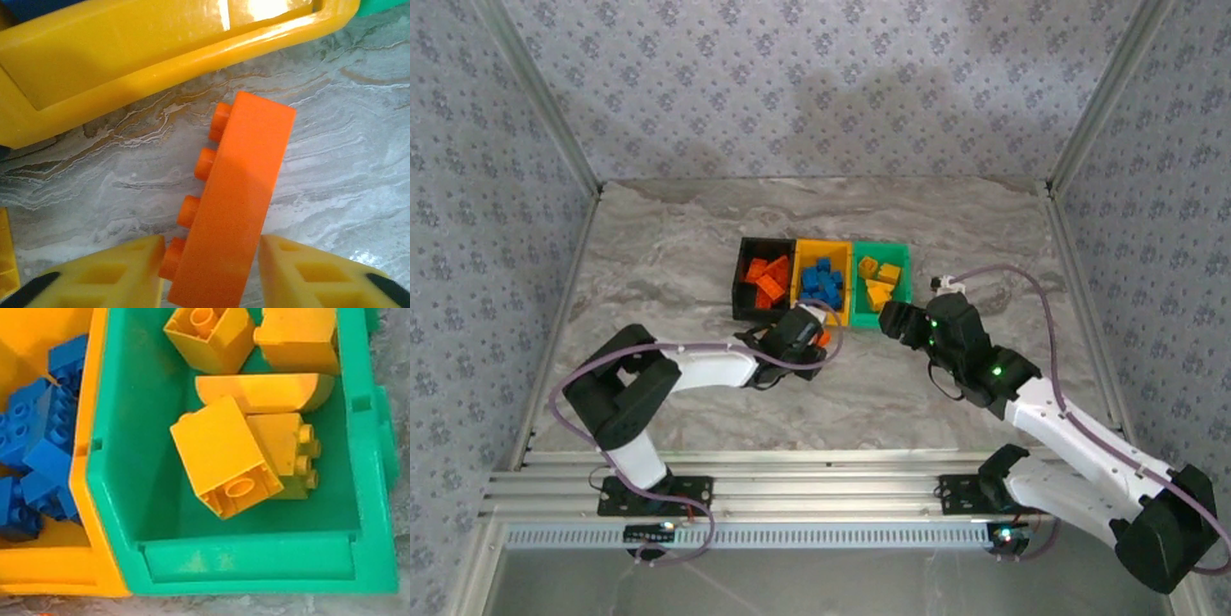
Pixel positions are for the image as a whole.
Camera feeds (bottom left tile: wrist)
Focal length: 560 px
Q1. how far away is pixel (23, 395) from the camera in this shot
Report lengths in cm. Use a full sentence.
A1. Measured from the camera, pixel (23, 395) is 34.9 cm away.

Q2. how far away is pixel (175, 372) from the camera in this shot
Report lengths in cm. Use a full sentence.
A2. Measured from the camera, pixel (175, 372) is 31.6 cm away.

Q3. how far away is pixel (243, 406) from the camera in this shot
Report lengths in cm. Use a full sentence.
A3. Measured from the camera, pixel (243, 406) is 27.9 cm away.

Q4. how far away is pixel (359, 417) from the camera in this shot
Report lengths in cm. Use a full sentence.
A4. Measured from the camera, pixel (359, 417) is 20.4 cm away.

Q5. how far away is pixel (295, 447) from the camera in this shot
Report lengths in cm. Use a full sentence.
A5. Measured from the camera, pixel (295, 447) is 25.9 cm away.

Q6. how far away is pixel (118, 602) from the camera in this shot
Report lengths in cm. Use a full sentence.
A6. Measured from the camera, pixel (118, 602) is 30.2 cm away.

